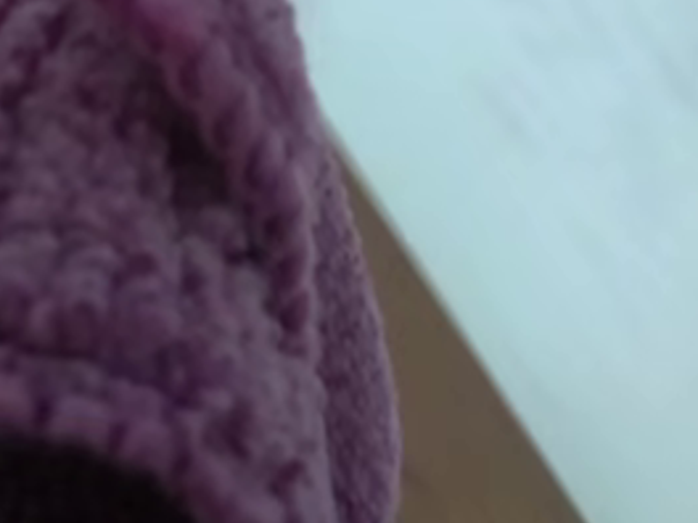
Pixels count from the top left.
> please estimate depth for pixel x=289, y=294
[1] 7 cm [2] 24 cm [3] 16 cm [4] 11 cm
[1]
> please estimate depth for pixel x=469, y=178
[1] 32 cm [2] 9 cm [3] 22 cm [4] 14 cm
[1]
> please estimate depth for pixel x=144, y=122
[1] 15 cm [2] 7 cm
[2]
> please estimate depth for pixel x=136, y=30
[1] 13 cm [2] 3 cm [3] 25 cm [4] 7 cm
[4]
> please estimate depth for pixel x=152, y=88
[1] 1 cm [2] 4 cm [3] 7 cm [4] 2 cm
[3]
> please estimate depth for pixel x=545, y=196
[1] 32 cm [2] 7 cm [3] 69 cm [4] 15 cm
[1]
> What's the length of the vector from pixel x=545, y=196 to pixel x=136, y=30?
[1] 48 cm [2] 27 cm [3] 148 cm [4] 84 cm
[2]
